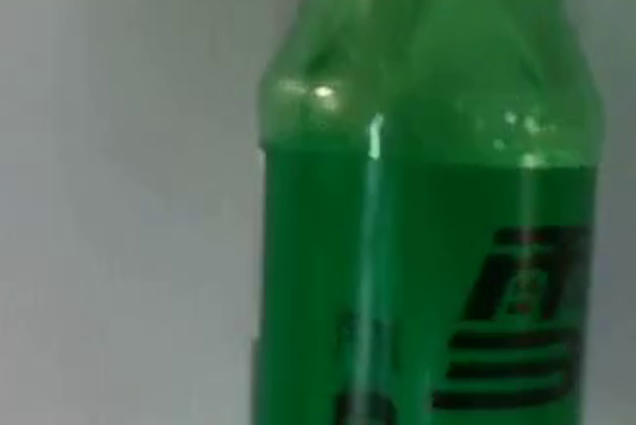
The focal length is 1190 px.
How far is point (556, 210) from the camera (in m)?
0.197
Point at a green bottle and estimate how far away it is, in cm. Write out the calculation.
Pixel: (435, 112)
Endpoints: (267, 158), (595, 167)
Span in the image = sqrt((595 - 267)^2 + (167 - 158)^2) = 328 px
Physical span: about 5.7 cm
Depth = focal length * physical span / span in the image = 1190 * 5.7 / 328 = 20.7 cm
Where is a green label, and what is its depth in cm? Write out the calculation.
Pixel: (425, 288)
Endpoints: (261, 337), (579, 356)
Span in the image = sqrt((579 - 261)^2 + (356 - 337)^2) = 319 px
Physical span: about 5.5 cm
Depth = focal length * physical span / span in the image = 1190 * 5.5 / 319 = 20.5 cm
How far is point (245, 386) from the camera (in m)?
0.259
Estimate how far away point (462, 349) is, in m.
0.195
